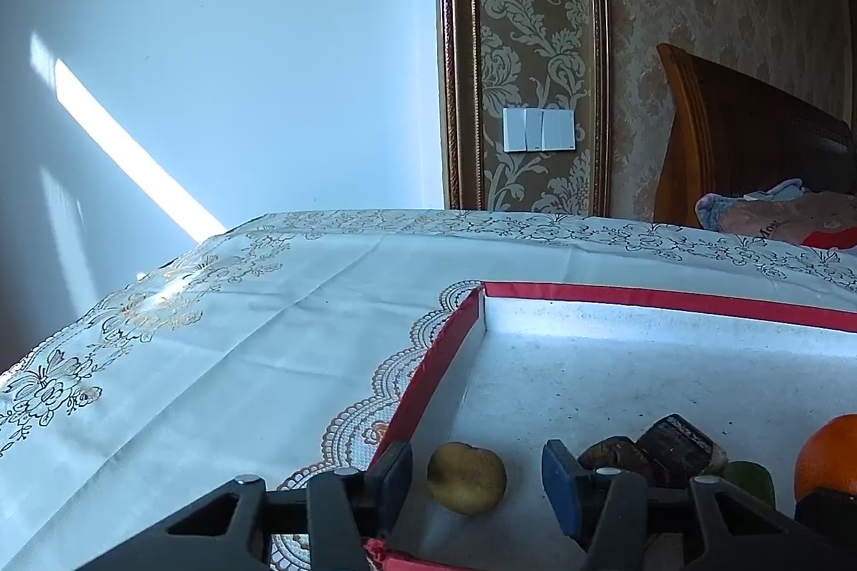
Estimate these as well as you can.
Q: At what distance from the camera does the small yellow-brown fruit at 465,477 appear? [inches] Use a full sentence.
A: The camera sees the small yellow-brown fruit at 465,477 at a depth of 6.1 inches.
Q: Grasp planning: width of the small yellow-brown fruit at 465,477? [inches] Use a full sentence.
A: A grasp on the small yellow-brown fruit at 465,477 requires a jaw opening of about 1.2 inches.
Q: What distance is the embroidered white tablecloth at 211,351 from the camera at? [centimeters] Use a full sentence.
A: From where the picture was taken, the embroidered white tablecloth at 211,351 is about 28.7 centimeters away.
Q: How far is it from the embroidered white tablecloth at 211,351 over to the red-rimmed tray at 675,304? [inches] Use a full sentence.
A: The segment joining the embroidered white tablecloth at 211,351 and the red-rimmed tray at 675,304 has a length of 12.5 inches.
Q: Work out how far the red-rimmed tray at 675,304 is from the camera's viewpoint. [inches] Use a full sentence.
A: The red-rimmed tray at 675,304 is at a depth of 10.5 inches.
